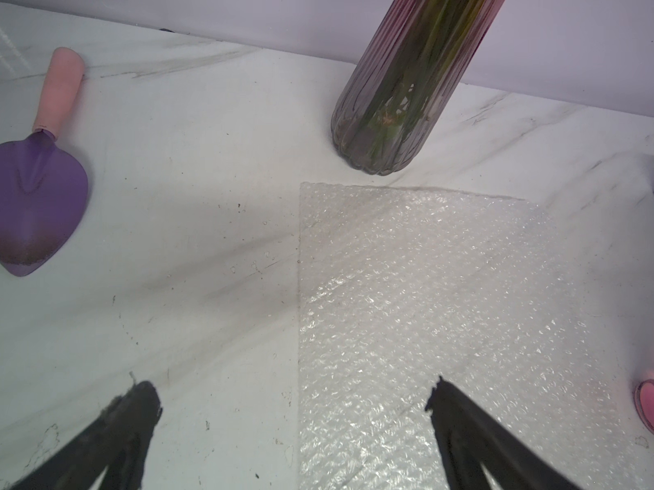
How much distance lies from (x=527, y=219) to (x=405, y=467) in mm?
294

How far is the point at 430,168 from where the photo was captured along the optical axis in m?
0.348

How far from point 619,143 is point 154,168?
655mm

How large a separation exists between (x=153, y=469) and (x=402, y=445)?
0.608 feet

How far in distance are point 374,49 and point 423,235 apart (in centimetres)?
17.5

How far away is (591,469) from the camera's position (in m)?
0.263

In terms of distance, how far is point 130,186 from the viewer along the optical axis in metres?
0.241

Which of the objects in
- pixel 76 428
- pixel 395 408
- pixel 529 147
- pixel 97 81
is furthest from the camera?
pixel 529 147

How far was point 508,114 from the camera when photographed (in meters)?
0.427

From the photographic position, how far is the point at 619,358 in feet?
1.034

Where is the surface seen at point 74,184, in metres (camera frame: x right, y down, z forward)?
(-0.217, -0.049, 0.215)

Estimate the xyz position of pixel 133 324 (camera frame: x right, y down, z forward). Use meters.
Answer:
(-0.154, 0.060, 0.204)

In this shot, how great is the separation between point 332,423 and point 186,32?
0.444 metres

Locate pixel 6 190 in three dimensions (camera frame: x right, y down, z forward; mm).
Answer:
(-258, -41, 195)

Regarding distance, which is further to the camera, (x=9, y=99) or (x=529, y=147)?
(x=529, y=147)

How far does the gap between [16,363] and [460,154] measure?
476 millimetres

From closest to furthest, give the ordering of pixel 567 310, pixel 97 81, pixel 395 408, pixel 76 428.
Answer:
pixel 76 428
pixel 395 408
pixel 97 81
pixel 567 310

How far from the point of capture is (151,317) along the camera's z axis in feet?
0.687

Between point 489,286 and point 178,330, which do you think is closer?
point 178,330

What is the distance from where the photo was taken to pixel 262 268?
0.814 ft

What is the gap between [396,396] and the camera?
0.787ft

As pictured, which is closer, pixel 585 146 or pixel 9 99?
pixel 9 99

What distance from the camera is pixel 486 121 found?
1.341ft
